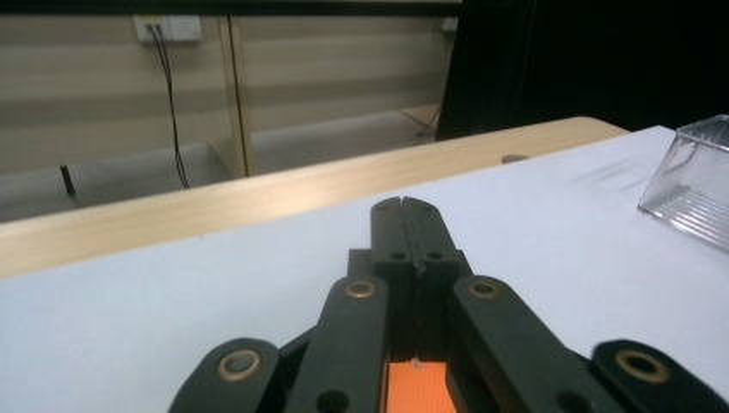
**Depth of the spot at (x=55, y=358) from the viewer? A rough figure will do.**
18 centimetres.

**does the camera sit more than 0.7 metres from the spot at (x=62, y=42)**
Yes.

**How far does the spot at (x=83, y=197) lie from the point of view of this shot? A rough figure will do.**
141 centimetres.

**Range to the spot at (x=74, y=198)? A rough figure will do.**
141 centimetres.

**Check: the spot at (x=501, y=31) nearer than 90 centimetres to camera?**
No.

